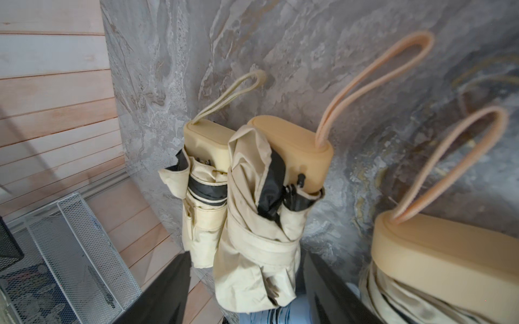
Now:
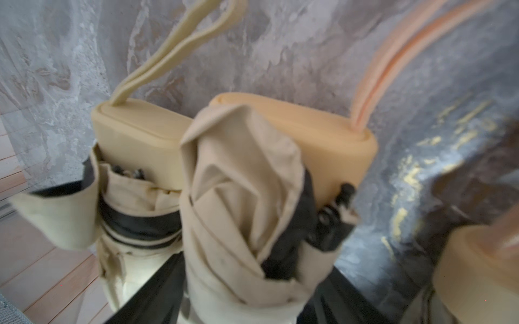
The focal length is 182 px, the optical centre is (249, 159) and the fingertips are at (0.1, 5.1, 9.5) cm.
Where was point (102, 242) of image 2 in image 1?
[186, 199]
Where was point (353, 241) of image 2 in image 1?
[333, 219]
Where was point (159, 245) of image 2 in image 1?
[216, 204]
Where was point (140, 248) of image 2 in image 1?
[206, 204]
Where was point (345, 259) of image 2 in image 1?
[330, 234]
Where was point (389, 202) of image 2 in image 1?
[351, 191]
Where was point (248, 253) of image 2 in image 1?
[250, 201]
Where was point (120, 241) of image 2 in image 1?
[196, 198]
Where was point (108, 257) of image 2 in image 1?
[189, 208]
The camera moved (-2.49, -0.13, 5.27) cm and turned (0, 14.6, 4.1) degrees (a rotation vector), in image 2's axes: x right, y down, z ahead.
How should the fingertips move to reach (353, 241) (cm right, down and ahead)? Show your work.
Match in image 1: (333, 219)
Lens distortion: small
Corrected for the turn = (333, 219) rotated by (0, -14.6, -4.1) degrees = (285, 210)
Disparity in x = 285 − 353 = -68 px
Pixels from centre = 285 − 249 = 36 px
Depth = (focal length × move right − pixels from centre × move ahead) / disparity = (182 × (-2.49) − 36 × 5.27) / (-68) = (-453.18 − 189.72) / (-68) = -642.9 / (-68) = 9.5 cm
Right of the camera ≈ 5.4 cm
Down from the camera ≈ 4.0 cm
Offset = (right, down, depth) − fingertips = (5.4, 4.0, 9.5) − (0.1, 5.1, 9.5) = (5.3, -1.1, 0.0) cm
Is that point where the fingertips would close? no
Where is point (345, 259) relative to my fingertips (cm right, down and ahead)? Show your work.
Match in image 1: (330, 234)
Lens distortion: small
Corrected for the turn = (330, 234) rotated by (0, -14.6, -4.1) degrees = (284, 224)
Disparity in x = 284 − 345 = -61 px
Pixels from centre = 284 − 249 = 35 px
Depth = (focal length × move right − pixels from centre × move ahead) / disparity = (182 × (-2.49) − 35 × 5.27) / (-61) = (-453.18 − 184.45) / (-61) = -637.63 / (-61) = 10.5 cm
Right of the camera ≈ 5.6 cm
Down from the camera ≈ 5.4 cm
Offset = (right, down, depth) − fingertips = (5.6, 5.4, 10.5) − (0.1, 5.1, 9.5) = (5.5, 0.3, 1.0) cm
Is that point where the fingertips would close? no
